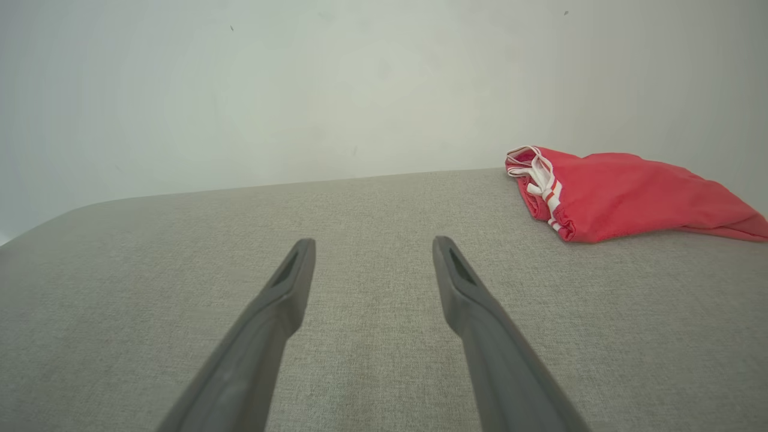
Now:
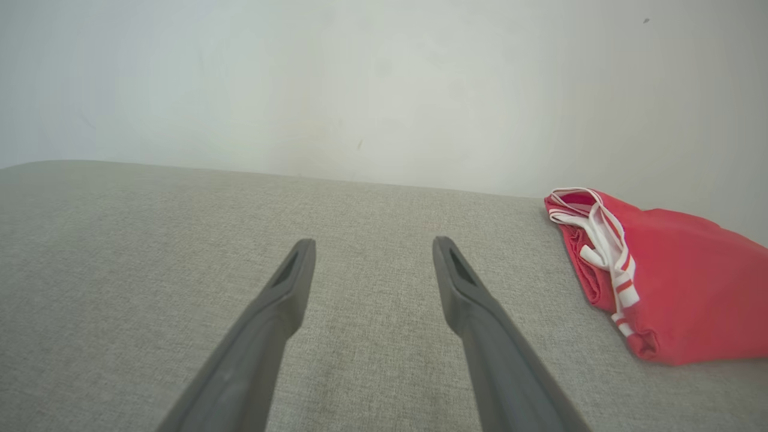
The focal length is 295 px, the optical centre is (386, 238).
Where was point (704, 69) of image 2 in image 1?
[623, 41]
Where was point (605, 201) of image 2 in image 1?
[543, 153]
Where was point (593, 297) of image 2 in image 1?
[534, 213]
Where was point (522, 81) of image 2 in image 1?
[477, 79]
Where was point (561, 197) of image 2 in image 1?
[515, 157]
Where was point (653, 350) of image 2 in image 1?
[572, 232]
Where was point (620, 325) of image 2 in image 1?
[554, 225]
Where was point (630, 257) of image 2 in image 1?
[557, 181]
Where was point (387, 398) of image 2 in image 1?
[398, 282]
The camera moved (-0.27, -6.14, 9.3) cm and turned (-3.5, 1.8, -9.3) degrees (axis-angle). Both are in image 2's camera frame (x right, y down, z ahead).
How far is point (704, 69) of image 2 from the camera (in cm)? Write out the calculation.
Match in image 1: (623, 41)
Lens distortion: too large to triangulate
Depth ≈ 38.2 cm
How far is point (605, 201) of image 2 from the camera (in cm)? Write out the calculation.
Match in image 1: (543, 153)
Lens distortion: small
With the camera's turn undone = (543, 153) rotated by (3.5, -1.8, 9.3) degrees = (547, 161)
Disparity in x = 547 − 605 = -58 px
Pixels from centre = 547 − 386 = 161 px
Depth = (focal length × move right − pixels from centre × move ahead) ÷ disparity = (295 × (-0.27) − 161 × 9.3) ÷ (-58) = (-79.65 − 1497.3) ÷ (-58) = -1576.95 ÷ (-58) = 27.2 cm
